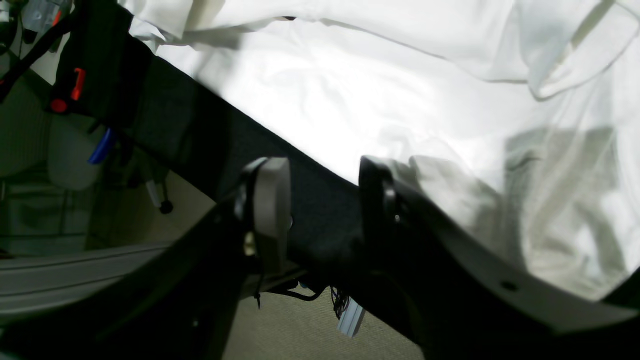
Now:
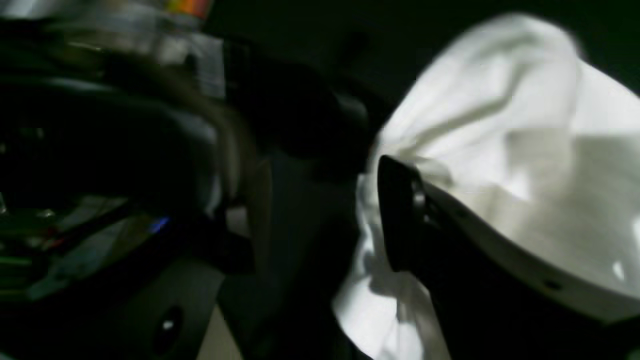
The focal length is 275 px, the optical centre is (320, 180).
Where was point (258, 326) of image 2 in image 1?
[176, 135]
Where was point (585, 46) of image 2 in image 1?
out of view
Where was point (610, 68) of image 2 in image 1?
out of view
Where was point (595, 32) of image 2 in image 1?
out of view
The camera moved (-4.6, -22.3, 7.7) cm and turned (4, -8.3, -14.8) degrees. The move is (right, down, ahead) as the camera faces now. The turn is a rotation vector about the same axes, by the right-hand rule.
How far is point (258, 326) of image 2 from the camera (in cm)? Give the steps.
Match in image 1: (176, 135)
Lens distortion: small
Without the rotation = (176, 135) rotated by (-4, 8.3, 14.8) degrees = (237, 129)
Shift in y = 129 − 326 = -197 px
Pixels from centre = 129 − 180 = -51 px
Depth = (focal length × move down − pixels from centre × move ahead) / shift = (275 × (-22.3) − (-51) × 7.7) / (-197) = (-6132.5 − (-392.7)) / (-197) = -5739.8 / (-197) = 29.1 cm
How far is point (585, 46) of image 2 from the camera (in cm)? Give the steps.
Match in image 1: out of view, so can't triangulate
Estimated depth ≈ 16.9 cm
